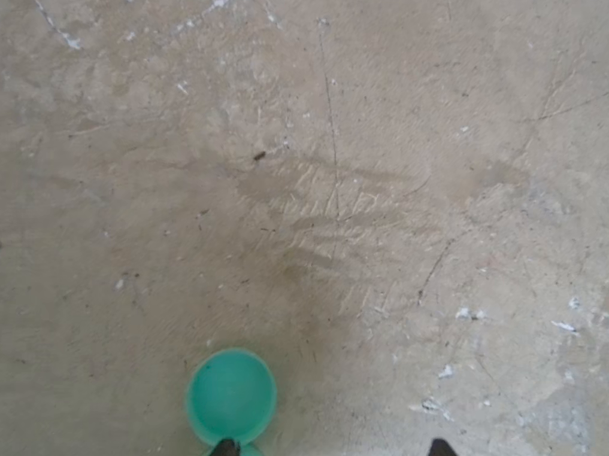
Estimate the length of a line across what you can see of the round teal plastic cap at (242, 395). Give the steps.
Actual span ≈ 2.6 cm
Opposite edges: (185, 397), (276, 395)
Span in pixels = √((276 - 185)² + (397 - 395)²) = 91 px
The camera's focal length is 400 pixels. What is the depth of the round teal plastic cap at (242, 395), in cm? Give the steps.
Distance from the camera = focal length · actual span / span in pixels = 400 · 2.6 / 91 = 11.4 cm
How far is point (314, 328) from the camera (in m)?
0.13
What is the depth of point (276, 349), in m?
0.13
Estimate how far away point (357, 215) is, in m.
0.14
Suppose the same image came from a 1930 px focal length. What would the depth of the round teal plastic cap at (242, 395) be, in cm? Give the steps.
Distance from the camera = focal length · actual span / span in pixels = 1930 · 2.6 / 91 = 55.1 cm
